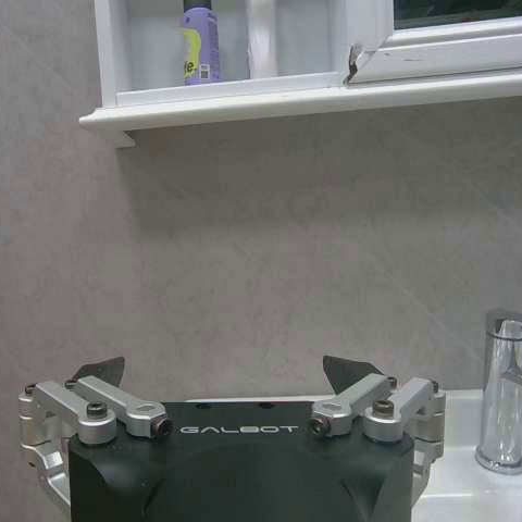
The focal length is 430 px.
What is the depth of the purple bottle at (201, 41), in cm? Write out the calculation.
Actual size ≈ 3.9 cm
Opposite edges: (185, 42), (217, 41)
Size in pixels = √((217 − 185)² + (42 − 41)²) = 32 px
Distance = focal length × actual size ÷ size in pixels = 430 × 3.9 ÷ 32 = 52.4 cm
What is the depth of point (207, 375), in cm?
61.7
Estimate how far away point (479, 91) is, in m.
0.445
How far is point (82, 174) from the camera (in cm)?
60.8
